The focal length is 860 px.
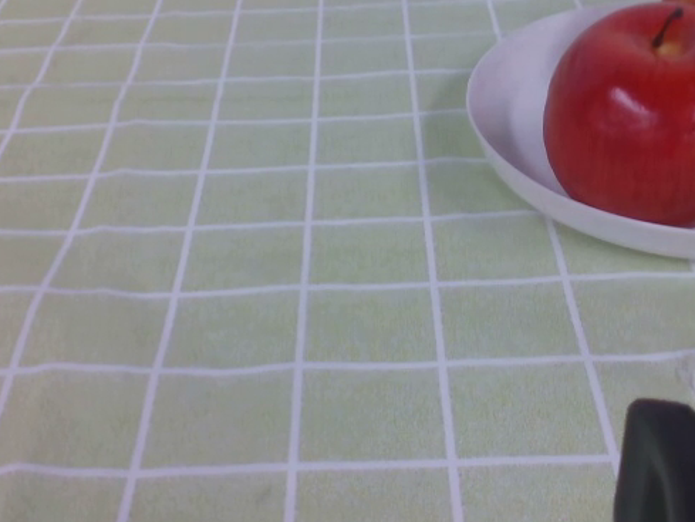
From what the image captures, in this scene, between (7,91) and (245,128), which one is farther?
(7,91)

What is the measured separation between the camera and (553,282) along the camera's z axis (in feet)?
1.028

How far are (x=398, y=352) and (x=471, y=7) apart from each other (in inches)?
10.58

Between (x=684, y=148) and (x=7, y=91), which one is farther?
(x=7, y=91)

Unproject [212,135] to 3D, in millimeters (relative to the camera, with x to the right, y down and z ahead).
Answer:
(-63, -59, 405)

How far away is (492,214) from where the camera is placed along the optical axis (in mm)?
346

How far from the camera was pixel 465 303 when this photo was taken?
0.308 metres

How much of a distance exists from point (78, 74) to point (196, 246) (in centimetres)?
16.9

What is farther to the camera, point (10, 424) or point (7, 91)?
point (7, 91)

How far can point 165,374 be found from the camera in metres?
0.292

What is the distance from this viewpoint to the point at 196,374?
291 mm

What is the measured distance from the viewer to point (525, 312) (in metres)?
0.303

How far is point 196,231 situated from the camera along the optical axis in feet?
1.152

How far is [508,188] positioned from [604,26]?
0.077 m

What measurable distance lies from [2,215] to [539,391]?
235 millimetres

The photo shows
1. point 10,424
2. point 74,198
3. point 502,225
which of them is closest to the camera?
point 10,424

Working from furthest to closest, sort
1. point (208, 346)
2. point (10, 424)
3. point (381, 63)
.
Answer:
1. point (381, 63)
2. point (208, 346)
3. point (10, 424)

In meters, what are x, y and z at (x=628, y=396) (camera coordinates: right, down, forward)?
(0.089, 0.043, 0.271)

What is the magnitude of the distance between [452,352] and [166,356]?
9.9 cm

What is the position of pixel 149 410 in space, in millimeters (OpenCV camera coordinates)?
(-64, 49, 280)

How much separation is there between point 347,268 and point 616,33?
127 mm

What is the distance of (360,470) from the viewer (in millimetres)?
257

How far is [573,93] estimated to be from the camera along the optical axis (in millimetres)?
303
